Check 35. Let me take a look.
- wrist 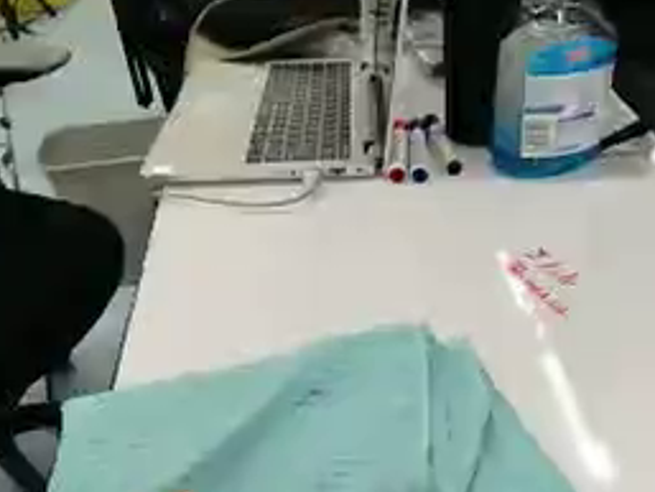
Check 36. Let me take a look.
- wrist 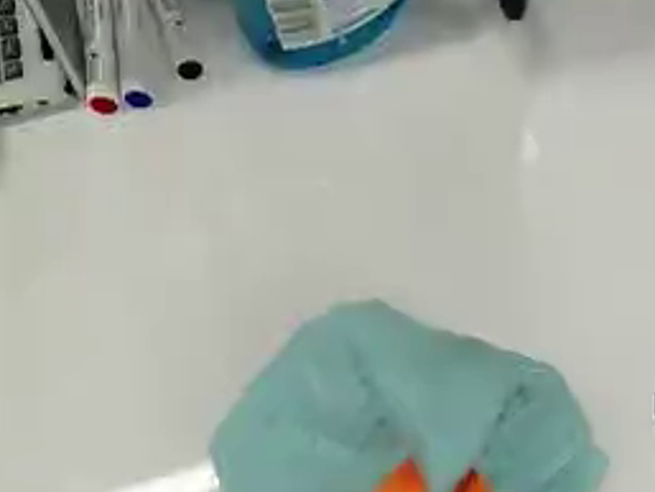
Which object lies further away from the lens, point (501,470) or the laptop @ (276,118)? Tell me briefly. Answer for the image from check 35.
The laptop @ (276,118) sits farther back.
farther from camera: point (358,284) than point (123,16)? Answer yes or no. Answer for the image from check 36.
no
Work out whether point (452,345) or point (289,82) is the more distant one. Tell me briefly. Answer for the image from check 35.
Point (289,82) sits farther back.
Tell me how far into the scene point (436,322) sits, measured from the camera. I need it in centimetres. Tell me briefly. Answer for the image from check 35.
About 43.1 cm.
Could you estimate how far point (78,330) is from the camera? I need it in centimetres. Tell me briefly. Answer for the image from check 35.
Roughly 97.2 cm.
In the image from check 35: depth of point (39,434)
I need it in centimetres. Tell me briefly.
Its depth is about 146.1 cm.
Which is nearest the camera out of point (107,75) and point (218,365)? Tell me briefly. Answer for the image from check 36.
It looks like point (218,365) is nearer.
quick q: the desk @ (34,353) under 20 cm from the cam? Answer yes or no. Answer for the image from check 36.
no
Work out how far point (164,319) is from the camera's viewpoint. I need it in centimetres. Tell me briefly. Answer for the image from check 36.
It's 37.6 cm away.
